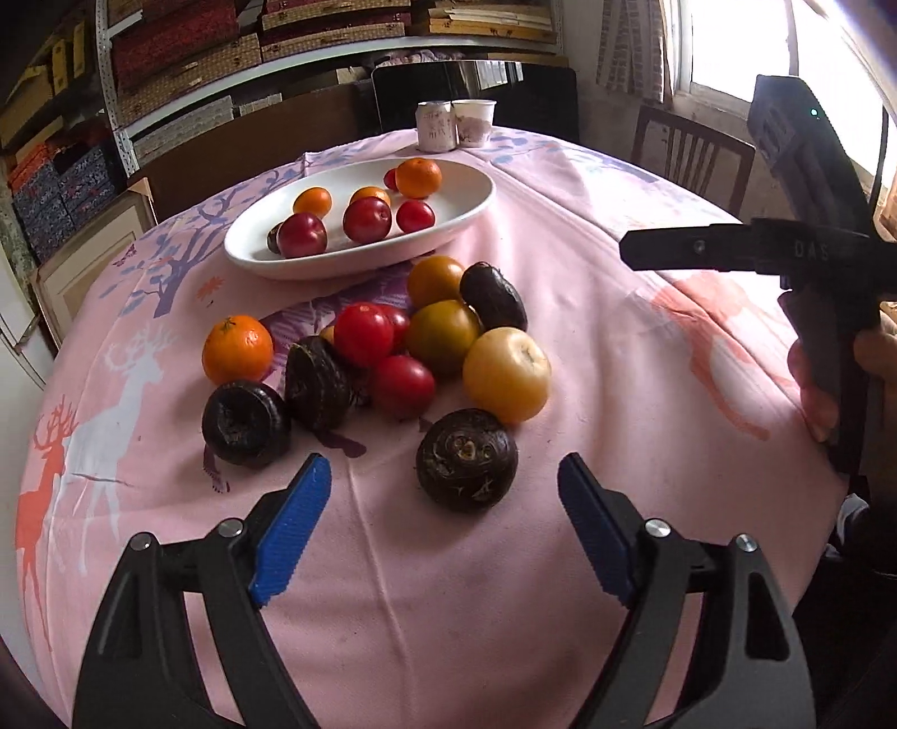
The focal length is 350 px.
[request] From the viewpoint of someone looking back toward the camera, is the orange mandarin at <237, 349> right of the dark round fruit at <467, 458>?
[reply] yes
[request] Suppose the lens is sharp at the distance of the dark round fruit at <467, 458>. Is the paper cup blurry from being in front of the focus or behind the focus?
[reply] behind the focus
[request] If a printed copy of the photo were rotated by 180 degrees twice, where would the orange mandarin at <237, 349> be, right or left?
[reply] left
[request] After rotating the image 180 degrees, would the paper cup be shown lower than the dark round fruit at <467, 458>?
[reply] yes
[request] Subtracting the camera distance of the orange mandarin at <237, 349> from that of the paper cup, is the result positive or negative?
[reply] positive
